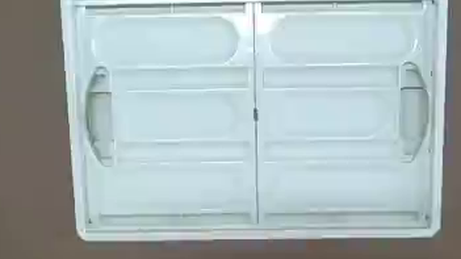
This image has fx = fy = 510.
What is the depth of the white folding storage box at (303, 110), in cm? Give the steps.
Physical size ≈ 41.8 cm
Edge pixels: (68, 114), (443, 108)
Size in the image = √((443 - 68)² + (114 - 108)²) = 375 px
Depth = focal length × physical size / size in the image = 510 × 41.8 / 375 = 56.8 cm
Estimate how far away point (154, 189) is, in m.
0.59
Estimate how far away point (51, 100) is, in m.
0.60
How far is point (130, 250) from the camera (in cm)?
62.8
